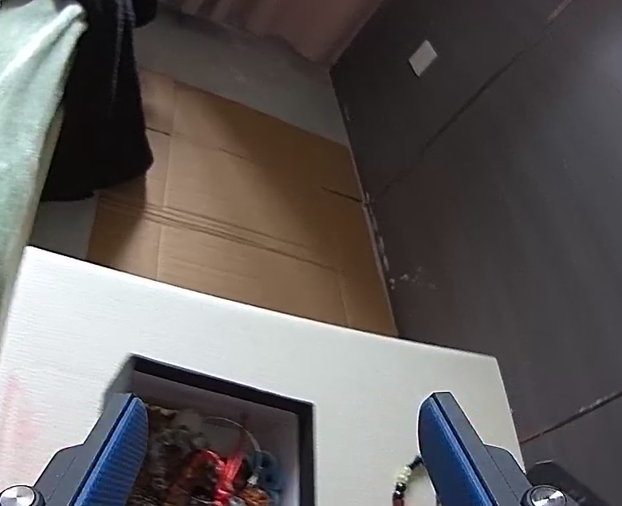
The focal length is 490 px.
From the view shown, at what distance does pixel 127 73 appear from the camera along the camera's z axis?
66.3 cm

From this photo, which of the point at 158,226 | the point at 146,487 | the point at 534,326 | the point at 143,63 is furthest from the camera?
the point at 143,63

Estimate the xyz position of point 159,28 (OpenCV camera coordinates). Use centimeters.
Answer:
(-43.7, -66.9, 129.8)

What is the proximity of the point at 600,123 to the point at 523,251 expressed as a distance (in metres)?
0.285

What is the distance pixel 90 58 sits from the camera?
1.748ft

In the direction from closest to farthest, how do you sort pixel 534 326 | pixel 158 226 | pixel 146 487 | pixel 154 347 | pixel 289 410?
pixel 146 487
pixel 289 410
pixel 154 347
pixel 534 326
pixel 158 226

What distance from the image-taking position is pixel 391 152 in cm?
128.6

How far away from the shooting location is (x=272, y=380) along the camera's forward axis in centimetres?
31.5

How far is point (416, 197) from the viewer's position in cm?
116.0

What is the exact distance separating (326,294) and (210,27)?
3.184ft

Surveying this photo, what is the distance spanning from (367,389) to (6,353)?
250 mm

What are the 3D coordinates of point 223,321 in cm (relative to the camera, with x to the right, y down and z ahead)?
(-5.8, 4.5, 32.0)

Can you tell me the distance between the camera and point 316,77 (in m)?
1.624

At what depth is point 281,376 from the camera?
1.052ft

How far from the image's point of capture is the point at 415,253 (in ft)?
3.654

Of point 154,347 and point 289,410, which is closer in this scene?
point 289,410

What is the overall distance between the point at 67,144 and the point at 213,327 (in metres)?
0.503

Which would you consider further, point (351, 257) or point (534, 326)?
point (351, 257)

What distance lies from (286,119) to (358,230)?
1.297ft

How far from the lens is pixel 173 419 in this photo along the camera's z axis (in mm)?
238

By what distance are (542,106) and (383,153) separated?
0.511 meters

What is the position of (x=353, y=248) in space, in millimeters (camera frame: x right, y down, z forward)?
(103, -11, 1189)

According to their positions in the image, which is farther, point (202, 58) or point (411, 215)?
point (202, 58)
